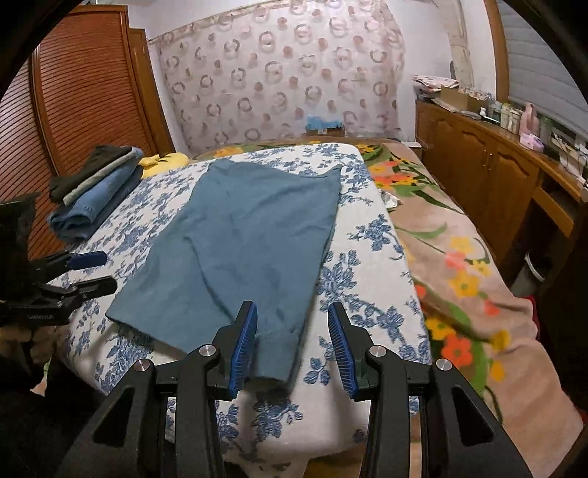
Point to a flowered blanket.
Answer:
(459,257)

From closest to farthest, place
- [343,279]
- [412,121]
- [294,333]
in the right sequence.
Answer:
[294,333]
[343,279]
[412,121]

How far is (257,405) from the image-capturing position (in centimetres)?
12.2

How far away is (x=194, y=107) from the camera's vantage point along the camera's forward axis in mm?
1787

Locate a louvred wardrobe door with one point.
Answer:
(74, 110)

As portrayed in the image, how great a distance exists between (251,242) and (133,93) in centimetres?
142.6

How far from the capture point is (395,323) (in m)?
0.149

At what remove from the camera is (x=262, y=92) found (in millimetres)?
1680

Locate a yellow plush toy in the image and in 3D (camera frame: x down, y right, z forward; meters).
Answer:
[162,162], at (-0.515, -0.713, 1.055)

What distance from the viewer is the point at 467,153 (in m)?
1.048

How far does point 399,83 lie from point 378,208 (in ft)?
6.798

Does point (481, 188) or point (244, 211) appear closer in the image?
point (244, 211)

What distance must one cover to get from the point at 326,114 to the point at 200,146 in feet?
4.228

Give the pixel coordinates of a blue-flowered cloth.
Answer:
(368, 257)

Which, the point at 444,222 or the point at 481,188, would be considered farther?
the point at 481,188

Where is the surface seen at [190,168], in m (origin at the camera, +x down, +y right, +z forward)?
(-0.205, -0.239, 0.479)

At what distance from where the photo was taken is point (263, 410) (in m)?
0.120

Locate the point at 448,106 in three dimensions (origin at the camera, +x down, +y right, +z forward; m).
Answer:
(-1.067, 1.105, 1.112)

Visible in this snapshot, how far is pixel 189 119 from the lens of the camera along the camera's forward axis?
1.873m

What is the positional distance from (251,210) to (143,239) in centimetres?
17.6

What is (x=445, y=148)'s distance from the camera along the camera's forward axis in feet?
4.281
